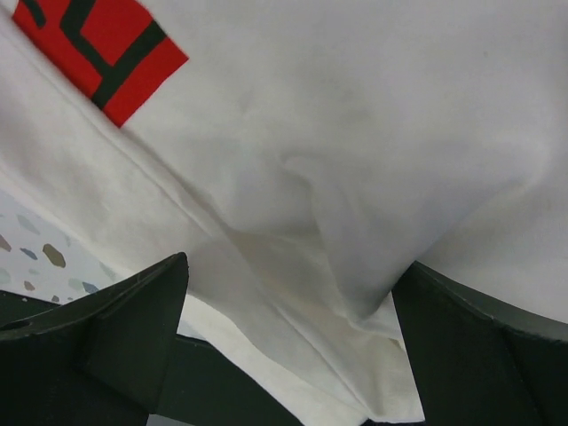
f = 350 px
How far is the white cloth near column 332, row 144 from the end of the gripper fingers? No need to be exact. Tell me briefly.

Around 5 centimetres to the white cloth near column 332, row 144.

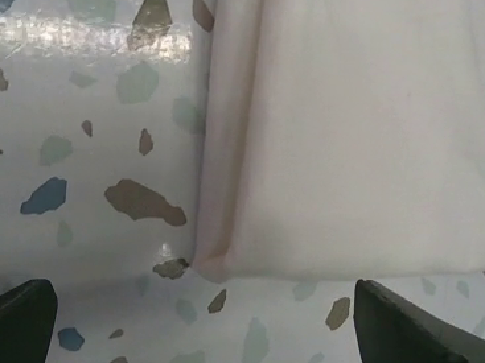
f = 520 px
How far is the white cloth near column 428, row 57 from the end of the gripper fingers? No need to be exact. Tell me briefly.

Around 13 centimetres to the white cloth.

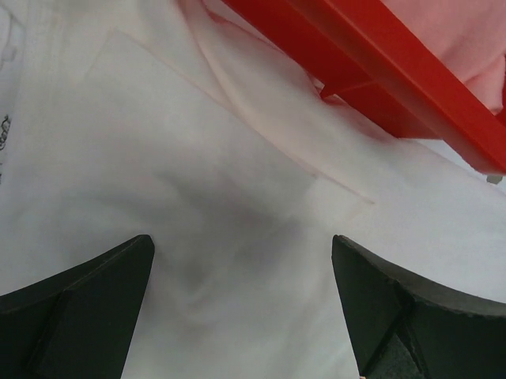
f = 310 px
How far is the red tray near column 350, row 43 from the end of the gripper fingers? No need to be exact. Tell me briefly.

Around 10 centimetres to the red tray.

